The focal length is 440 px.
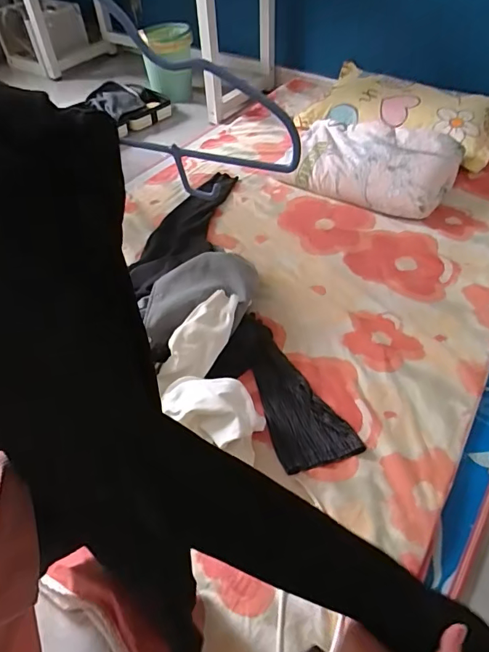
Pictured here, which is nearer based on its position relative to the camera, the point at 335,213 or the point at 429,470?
the point at 429,470

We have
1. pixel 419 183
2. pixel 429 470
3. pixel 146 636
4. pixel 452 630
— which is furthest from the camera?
pixel 419 183

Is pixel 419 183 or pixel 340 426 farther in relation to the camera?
pixel 419 183

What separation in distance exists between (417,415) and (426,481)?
15.3 centimetres

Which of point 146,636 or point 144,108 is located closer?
point 146,636

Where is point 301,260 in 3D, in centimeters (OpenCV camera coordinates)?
(18.2, -20.9, 140.9)

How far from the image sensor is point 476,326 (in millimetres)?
1187

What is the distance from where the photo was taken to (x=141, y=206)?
1.63 metres

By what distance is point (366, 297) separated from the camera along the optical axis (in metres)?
1.25

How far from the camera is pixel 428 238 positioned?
1.43 m

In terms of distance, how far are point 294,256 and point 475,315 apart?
0.55 metres

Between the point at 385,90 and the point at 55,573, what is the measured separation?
2063 mm

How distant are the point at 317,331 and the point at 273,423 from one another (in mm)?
313

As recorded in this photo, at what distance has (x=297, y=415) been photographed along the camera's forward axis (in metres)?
1.00

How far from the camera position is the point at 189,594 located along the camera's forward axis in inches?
30.10

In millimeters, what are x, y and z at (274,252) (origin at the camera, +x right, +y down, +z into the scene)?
(98, -240, 1442)

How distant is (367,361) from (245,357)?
1.015ft

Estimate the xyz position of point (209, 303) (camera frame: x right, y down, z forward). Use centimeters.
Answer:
(-8.6, -5.5, 108.9)

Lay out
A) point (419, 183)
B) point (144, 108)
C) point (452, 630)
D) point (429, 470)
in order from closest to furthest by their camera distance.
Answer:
point (452, 630) → point (429, 470) → point (419, 183) → point (144, 108)

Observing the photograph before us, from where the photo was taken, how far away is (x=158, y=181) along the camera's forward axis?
5.894 feet

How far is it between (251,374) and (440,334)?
51.0 cm

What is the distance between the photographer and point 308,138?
1757mm

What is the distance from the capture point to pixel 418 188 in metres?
1.46
